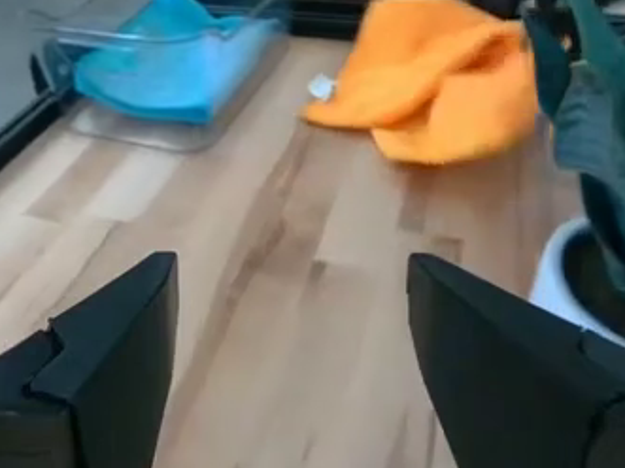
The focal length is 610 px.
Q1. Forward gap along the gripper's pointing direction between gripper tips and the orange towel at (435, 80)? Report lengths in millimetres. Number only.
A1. 409

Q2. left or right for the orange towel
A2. right

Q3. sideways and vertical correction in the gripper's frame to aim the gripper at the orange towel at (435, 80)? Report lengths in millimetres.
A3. right 153; down 47

